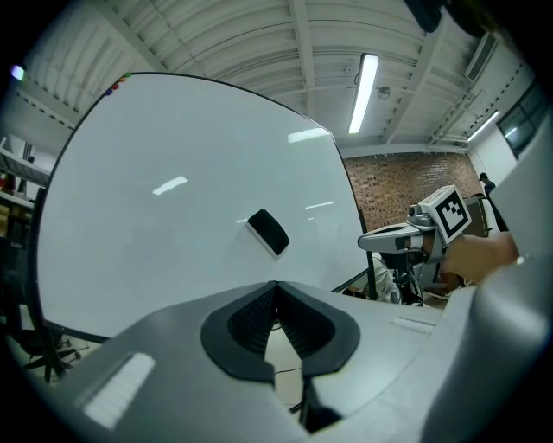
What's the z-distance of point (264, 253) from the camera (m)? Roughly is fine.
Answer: Looks like 0.32 m.
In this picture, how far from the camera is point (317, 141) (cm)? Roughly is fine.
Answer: Estimated at 64 cm.
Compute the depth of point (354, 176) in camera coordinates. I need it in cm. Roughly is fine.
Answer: I'd estimate 241 cm.
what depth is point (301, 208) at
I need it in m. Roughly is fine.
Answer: The camera is 0.43 m from point (301, 208).
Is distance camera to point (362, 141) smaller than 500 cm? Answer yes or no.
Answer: yes
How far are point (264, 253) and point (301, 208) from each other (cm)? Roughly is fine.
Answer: It's about 20 cm.
